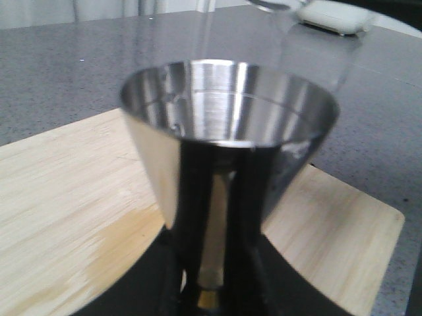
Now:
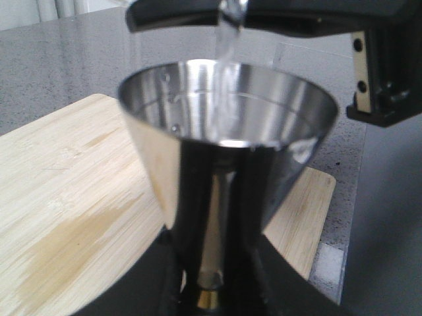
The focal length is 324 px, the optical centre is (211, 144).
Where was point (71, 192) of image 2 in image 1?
[140, 183]
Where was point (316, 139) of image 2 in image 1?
on the gripper
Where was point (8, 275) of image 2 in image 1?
[80, 252]
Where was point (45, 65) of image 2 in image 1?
[124, 58]
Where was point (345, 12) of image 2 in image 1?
moved
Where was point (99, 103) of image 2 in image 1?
hidden
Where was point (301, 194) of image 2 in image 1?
[366, 226]
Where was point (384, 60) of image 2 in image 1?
out of view
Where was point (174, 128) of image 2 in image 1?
moved
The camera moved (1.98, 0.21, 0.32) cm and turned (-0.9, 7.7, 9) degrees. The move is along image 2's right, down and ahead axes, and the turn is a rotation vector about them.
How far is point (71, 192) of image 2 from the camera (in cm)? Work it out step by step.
Same point in image 1: (140, 183)
Lens distortion: small
With the camera's turn undone = (140, 183) rotated by (0.9, -7.7, -9) degrees = (100, 194)
Disparity in x = 100 - 71 = 29 px
Pixels from centre = 100 - 211 = -111 px
Depth = (focal length * move right - pixels from centre * move ahead) / disparity = (324 * 1.98 - (-111) * 0.32) / 29 = (641.52 - (-35.52)) / 29 = 677.04 / 29 = 23.3 cm
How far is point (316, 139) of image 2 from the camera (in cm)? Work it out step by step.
Same point in image 1: it moves with the camera, so can't triangulate
Depth by eye: about 6.4 cm
